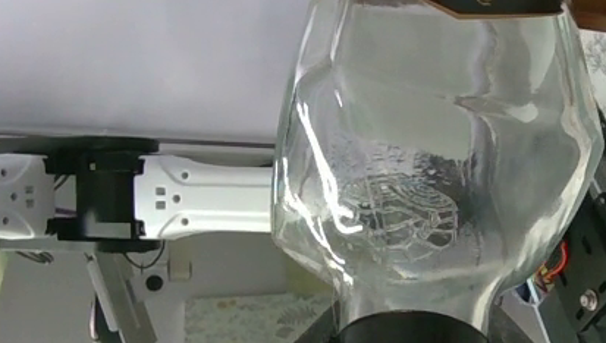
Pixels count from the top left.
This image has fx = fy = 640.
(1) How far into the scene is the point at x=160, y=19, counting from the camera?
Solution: 28.1 in
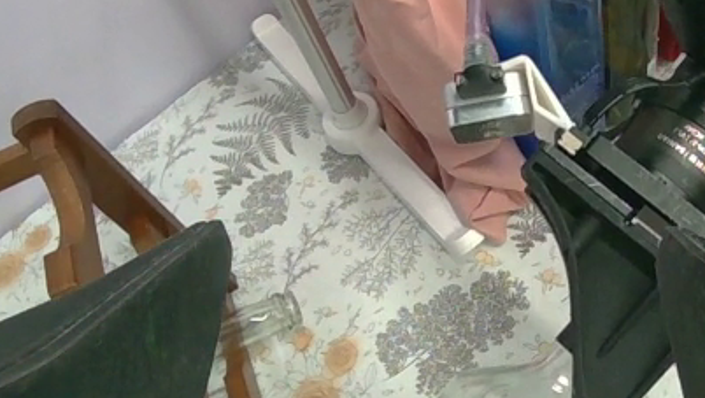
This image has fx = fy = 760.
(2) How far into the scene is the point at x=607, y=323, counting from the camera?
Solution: 12.3 in
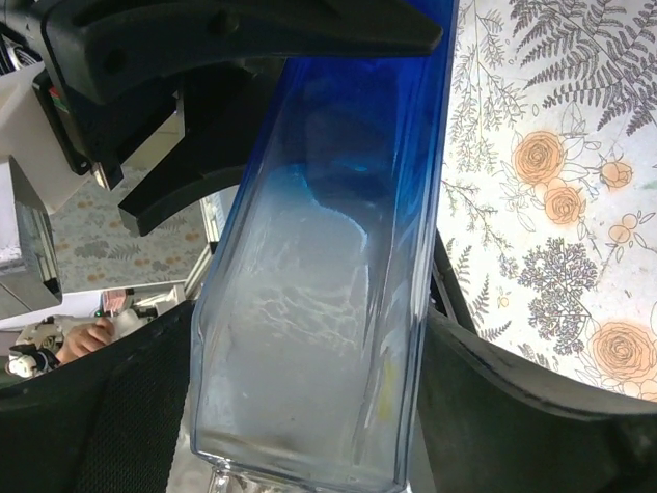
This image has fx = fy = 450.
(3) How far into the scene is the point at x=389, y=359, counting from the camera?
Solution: 4.7 in
